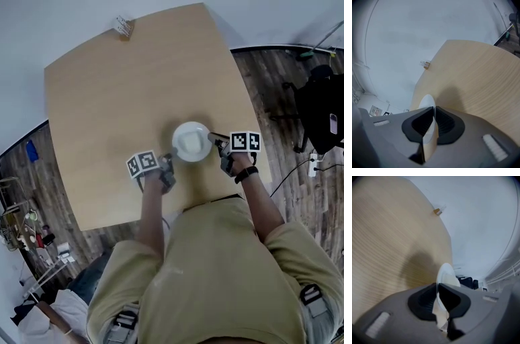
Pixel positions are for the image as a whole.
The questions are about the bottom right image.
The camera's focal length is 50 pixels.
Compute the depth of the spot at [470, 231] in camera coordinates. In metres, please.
About 0.570 m.
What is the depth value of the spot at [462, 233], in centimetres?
Roughly 63.2 cm from the viewpoint.
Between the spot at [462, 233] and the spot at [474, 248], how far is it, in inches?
Looks like 16.5 in.
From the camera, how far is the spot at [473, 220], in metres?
It's about 0.443 m away.
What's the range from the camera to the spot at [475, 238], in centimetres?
Looks like 63.3 cm.
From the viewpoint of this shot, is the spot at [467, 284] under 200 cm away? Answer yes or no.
yes
